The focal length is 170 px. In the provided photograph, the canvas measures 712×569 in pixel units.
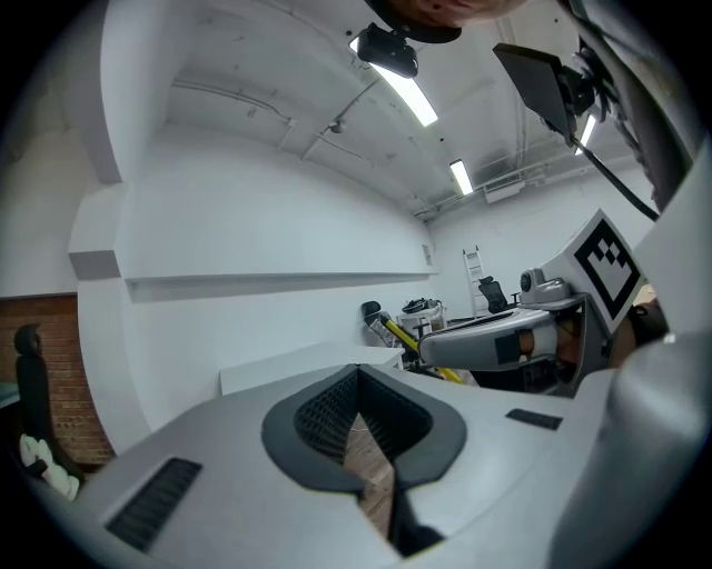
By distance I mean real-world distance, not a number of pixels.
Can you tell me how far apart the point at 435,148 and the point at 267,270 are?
126.52 inches

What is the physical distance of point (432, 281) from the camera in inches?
171.86

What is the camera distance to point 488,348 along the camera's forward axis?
0.095m

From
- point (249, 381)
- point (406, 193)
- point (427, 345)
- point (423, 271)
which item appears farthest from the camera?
point (423, 271)

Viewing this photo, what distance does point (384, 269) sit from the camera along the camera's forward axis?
260.7cm

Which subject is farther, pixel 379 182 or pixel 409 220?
pixel 409 220

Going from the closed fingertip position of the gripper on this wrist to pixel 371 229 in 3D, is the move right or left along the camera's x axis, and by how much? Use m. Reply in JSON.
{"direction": "right", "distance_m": 0.220}

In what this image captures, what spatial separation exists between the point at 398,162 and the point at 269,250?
2.651 m

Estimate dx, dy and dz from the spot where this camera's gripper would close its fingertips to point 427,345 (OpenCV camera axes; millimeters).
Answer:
(54, 2, 25)

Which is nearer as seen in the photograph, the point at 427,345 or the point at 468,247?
the point at 427,345

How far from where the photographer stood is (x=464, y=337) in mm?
110

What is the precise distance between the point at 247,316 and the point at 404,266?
2.682 metres

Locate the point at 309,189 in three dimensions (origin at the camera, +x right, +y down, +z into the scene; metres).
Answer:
(-0.576, -1.144, 1.874)

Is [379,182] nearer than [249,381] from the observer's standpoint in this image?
No

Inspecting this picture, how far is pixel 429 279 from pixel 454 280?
79.3 cm

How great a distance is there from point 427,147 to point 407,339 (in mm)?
3363

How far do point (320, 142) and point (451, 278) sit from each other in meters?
4.425

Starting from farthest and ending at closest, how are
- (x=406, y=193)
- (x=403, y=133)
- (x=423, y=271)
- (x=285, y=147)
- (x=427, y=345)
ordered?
(x=423, y=271) → (x=406, y=193) → (x=403, y=133) → (x=285, y=147) → (x=427, y=345)

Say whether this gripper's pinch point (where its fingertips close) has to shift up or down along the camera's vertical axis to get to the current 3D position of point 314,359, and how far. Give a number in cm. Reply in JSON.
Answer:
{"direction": "down", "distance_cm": 50.6}

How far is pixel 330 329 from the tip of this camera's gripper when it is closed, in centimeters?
181.0

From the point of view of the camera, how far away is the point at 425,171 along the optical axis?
284.2cm

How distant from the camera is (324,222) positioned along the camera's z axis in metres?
1.926

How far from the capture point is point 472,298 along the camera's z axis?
3945mm

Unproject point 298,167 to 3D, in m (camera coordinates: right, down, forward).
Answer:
(-0.732, -1.456, 1.818)

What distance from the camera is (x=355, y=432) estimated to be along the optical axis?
1147 mm

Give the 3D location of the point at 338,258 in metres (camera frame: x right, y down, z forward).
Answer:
(-0.212, -0.283, 1.965)

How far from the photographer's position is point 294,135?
1542 millimetres
